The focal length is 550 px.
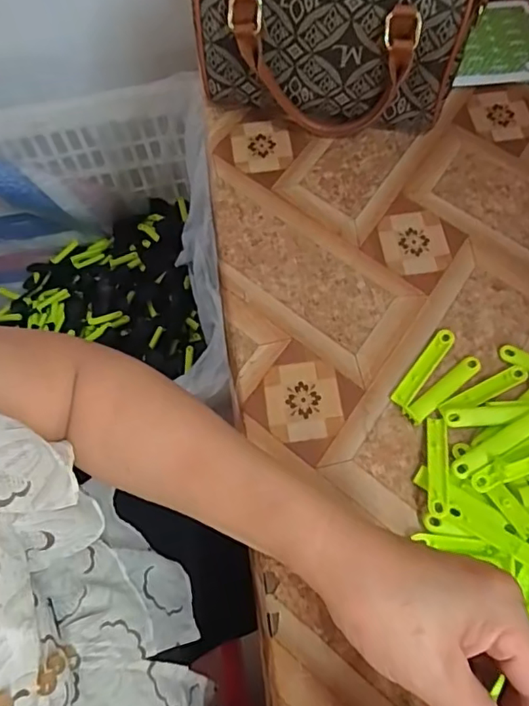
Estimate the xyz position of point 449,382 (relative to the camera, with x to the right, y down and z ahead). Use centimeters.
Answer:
(14.5, 2.3, 42.8)

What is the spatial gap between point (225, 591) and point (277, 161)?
41.9 cm

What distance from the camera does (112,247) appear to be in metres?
1.30

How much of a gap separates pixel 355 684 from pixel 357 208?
1.255 ft

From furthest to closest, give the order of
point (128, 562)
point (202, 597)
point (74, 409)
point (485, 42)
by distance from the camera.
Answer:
point (485, 42)
point (202, 597)
point (128, 562)
point (74, 409)

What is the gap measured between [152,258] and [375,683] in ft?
3.25

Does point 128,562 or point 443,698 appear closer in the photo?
point 443,698

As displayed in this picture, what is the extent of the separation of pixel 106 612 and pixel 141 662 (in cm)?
4.5

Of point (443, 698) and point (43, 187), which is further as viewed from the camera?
point (43, 187)

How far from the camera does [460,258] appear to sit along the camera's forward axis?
0.48 m

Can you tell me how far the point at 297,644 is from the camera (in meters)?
0.36

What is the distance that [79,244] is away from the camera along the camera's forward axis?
4.433ft

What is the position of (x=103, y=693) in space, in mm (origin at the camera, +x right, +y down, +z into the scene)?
(-109, 231, 370)

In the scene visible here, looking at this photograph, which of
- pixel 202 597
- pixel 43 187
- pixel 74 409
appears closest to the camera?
pixel 74 409

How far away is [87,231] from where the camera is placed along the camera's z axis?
52.03 inches

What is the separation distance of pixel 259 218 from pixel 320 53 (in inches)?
5.93

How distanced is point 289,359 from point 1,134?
90.1cm

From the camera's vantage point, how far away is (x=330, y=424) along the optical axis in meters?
0.42

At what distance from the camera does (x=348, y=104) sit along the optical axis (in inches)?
20.54

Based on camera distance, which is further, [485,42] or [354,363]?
[485,42]

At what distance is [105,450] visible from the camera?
0.33 metres

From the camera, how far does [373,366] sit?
0.44m

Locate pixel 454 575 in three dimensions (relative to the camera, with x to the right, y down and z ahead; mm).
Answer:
(82, 96, 236)
